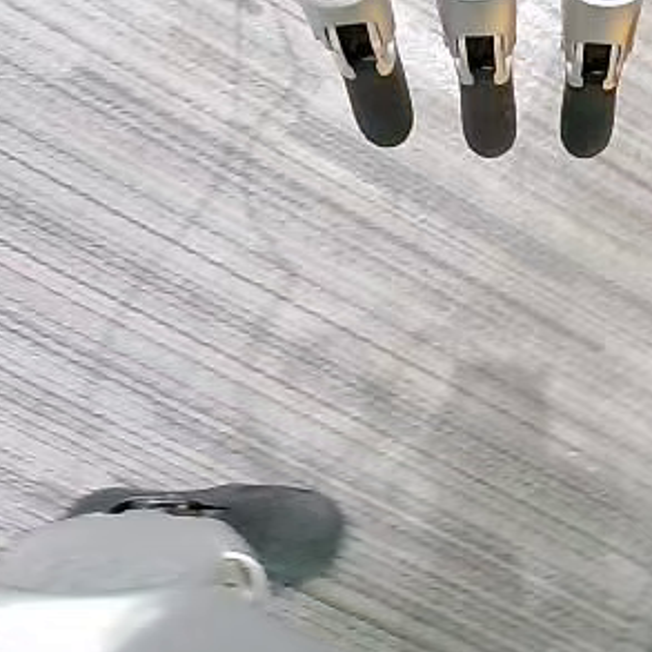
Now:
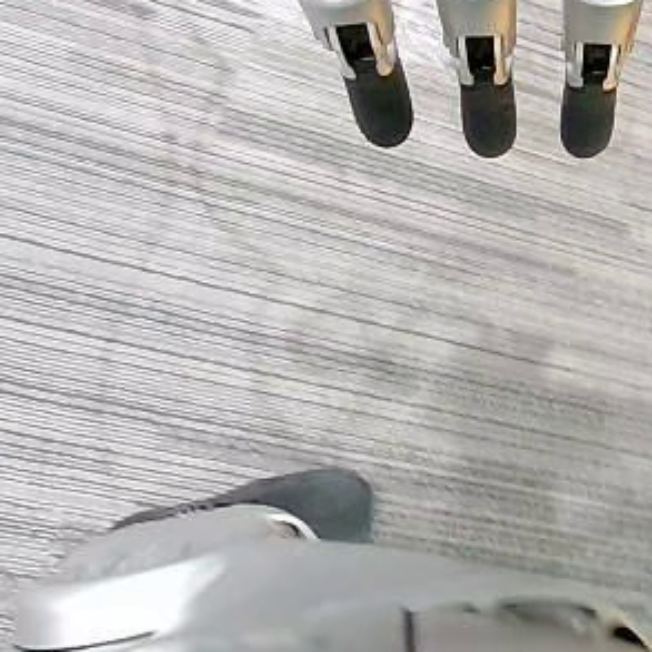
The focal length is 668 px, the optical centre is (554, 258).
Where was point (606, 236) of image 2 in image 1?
[641, 319]
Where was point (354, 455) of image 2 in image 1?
[337, 482]
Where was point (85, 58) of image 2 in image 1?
[184, 37]
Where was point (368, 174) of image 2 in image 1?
[421, 205]
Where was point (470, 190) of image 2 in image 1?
[517, 242]
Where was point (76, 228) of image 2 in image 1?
[133, 193]
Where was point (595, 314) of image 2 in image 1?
[612, 396]
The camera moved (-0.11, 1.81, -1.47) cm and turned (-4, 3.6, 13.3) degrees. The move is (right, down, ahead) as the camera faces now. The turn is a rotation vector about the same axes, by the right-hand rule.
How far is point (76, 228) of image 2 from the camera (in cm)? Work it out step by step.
In image 1: (133, 193)
Lens distortion: small
Without the rotation = (133, 193) rotated by (4, -3.6, -13.3) degrees = (61, 251)
Parallax in y = 251 - 228 = 23 px
Pixels from centre = 251 - 258 = -7 px
Depth = (focal length * move down - pixels from centre * move ahead) / parallax = (668 * 1.81 - (-7) * (-1.47)) / 23 = (1209.08 - 10.29) / 23 = 1198.79 / 23 = 52.1 cm
